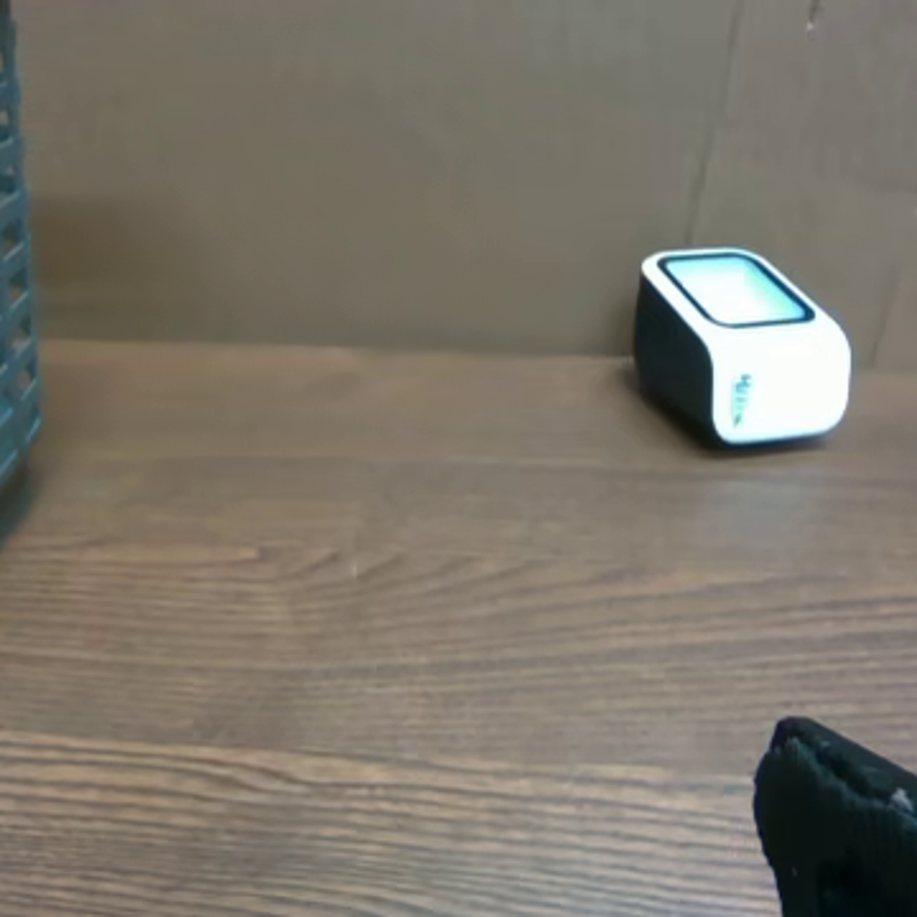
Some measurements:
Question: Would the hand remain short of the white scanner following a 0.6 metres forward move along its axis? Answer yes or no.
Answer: No

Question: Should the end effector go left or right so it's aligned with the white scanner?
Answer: For alignment with the white scanner, the direction of travel is right.

